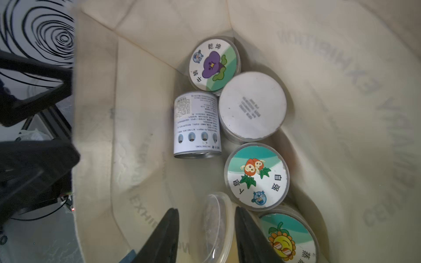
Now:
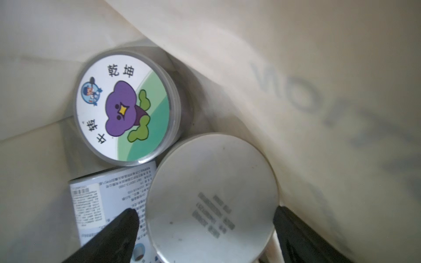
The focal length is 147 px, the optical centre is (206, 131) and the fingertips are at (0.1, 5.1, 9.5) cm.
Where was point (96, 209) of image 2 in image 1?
[187, 108]
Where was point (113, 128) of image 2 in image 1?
[205, 74]
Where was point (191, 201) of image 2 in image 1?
[238, 100]
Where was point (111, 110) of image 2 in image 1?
[206, 65]
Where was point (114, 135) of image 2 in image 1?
[205, 77]
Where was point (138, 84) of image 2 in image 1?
[221, 52]
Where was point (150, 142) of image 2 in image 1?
[224, 80]
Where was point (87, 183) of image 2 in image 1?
[186, 95]
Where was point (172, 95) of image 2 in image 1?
[238, 58]
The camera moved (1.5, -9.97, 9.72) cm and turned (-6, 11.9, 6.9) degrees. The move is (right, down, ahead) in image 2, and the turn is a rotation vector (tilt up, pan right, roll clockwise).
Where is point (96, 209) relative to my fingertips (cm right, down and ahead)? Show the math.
Same point in image 1: (187, 108)
Lens distortion: small
With the camera's turn undone = (187, 108) rotated by (6, -11.9, -6.9) degrees = (150, 95)
Disparity in y = 95 - 209 = -114 px
Pixels from centre = 95 - 131 = -36 px
Depth = (focal length × move down - pixels from centre × move ahead) / disparity = (147 × (-9.97) - (-36) × 9.72) / (-114) = (-1465.59 - (-349.92)) / (-114) = -1115.67 / (-114) = 9.8 cm
Right of the camera ≈ -7.4 cm
Down from the camera ≈ 4.9 cm
From the fingertips = (right, down, depth) - fingertips = (-7.4, 4.9, 9.8) - (0.1, 5.1, 9.5) = (-7.5, -0.2, 0.3) cm
Would the fingertips close on that exact spot? no
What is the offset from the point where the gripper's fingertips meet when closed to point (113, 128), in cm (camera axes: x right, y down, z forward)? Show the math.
Same point in image 1: (205, 74)
Lens distortion: small, but non-square pixels can throw off triangulation
Depth ≈ 11.5 cm
Right of the camera = (x - centre x) × depth / focal length = (113 - 206) × 11.5 / 147 = -7.3 cm
Down from the camera = (y - centre y) × depth / focal length = (128 - 131) × 11.5 / 147 = -0.2 cm
From the fingertips = (right, down, depth) - fingertips = (-7.3, -0.2, 11.5) - (0.1, 5.1, 9.5) = (-7.4, -5.3, 2.0) cm
Would the fingertips close on that exact spot? no
